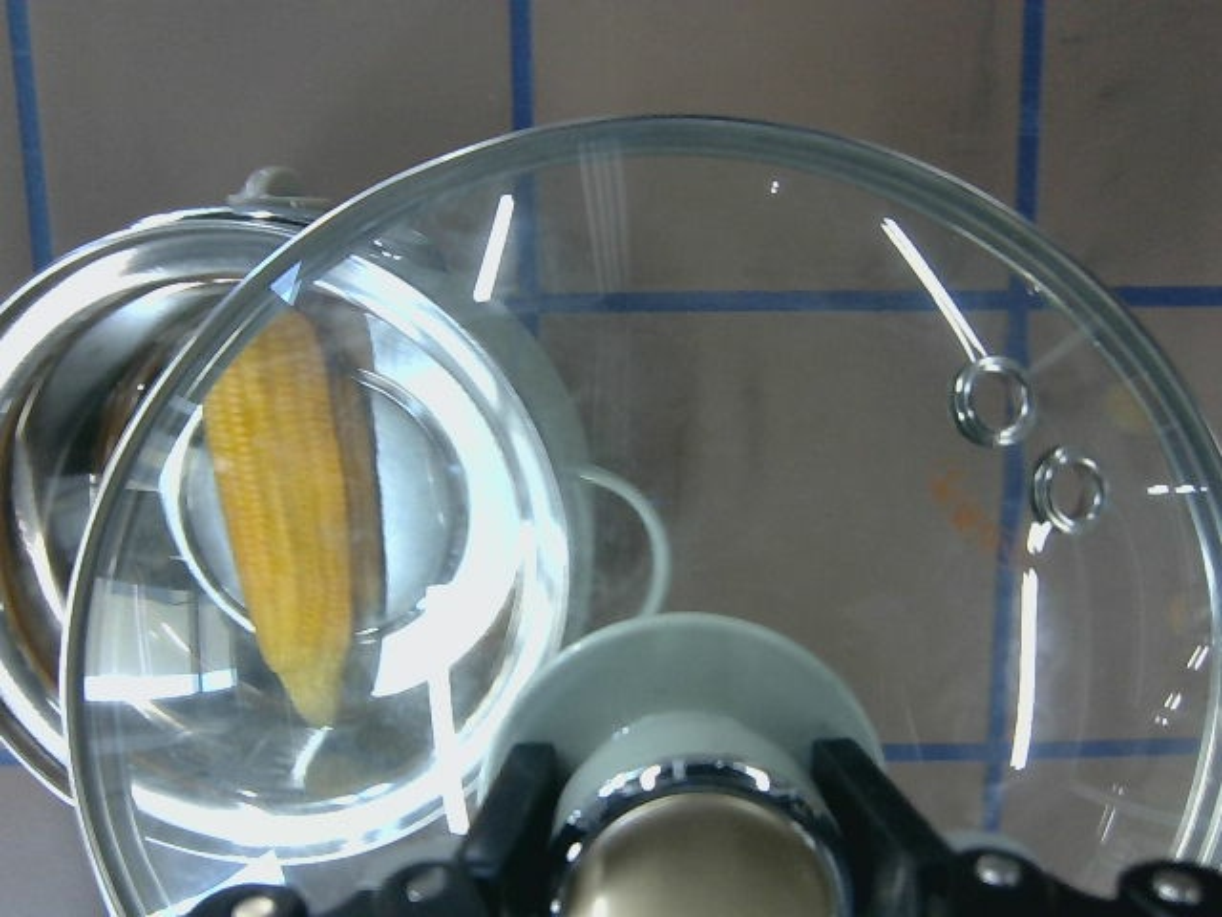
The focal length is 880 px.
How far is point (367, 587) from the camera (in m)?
0.299
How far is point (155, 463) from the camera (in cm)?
17.3
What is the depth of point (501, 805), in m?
0.129
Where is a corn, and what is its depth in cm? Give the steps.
Location: (273, 434)
Opposite edges: (230, 535), (347, 509)
Size in the image = sqrt((347 - 230)^2 + (535 - 509)^2) = 120 px
Actual size ≈ 3.8 cm
Depth = focal length * actual size / size in the image = 880 * 3.8 / 120 = 27.9 cm
